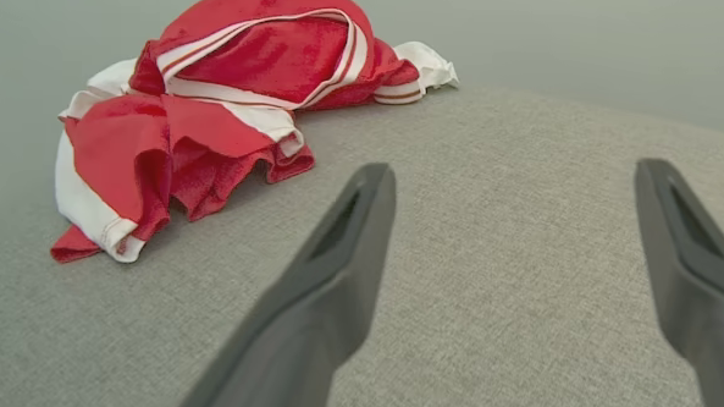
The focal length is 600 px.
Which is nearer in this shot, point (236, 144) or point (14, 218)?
point (236, 144)

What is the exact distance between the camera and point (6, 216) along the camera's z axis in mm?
478

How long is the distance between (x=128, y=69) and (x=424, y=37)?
51.6 centimetres

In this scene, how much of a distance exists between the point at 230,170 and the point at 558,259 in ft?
0.68

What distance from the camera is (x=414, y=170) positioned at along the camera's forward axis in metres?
0.39

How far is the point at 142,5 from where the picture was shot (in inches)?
36.53

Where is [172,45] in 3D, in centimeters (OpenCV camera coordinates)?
(-13.4, -11.5, 46.1)

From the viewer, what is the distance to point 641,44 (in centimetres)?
65.4

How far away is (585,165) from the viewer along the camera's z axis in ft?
1.16

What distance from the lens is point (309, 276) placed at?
0.09 meters

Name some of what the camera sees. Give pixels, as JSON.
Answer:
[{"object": "garment", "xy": [222, 104]}]

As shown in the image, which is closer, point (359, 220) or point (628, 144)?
point (359, 220)

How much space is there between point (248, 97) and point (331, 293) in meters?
0.42

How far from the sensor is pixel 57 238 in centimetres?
42.6

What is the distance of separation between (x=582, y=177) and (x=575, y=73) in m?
0.46

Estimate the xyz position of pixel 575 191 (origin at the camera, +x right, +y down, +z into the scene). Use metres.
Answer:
(0.121, -0.006, 0.330)

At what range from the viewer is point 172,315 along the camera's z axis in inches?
12.91

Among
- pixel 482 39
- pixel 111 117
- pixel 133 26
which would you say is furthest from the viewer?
pixel 133 26
